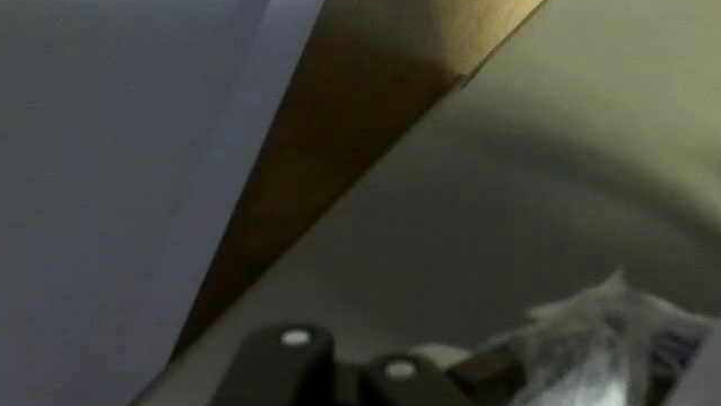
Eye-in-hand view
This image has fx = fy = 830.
Give me the depth of point (274, 170).
(A) 664 mm (B) 369 mm (C) 1196 mm (D) 205 mm
Answer: (B)
how far away is point (263, 224) from point (296, 379)
(A) 127 mm (B) 269 mm
Answer: (B)
Give me the range from the camera to point (396, 58).
(A) 1037 mm (B) 248 mm (C) 643 mm (D) 399 mm
Answer: (D)
Report the depth value at point (296, 379).
(A) 204 mm (B) 115 mm
Answer: (B)
please estimate depth for point (263, 224)
(A) 669 mm (B) 217 mm (C) 381 mm
Answer: (C)
Give me the range from the camera to point (468, 51).
(A) 447 mm (B) 268 mm (C) 161 mm (D) 746 mm
Answer: (A)
How far is point (254, 88) to point (468, 51)?
(A) 80 mm (B) 142 mm
Answer: (B)
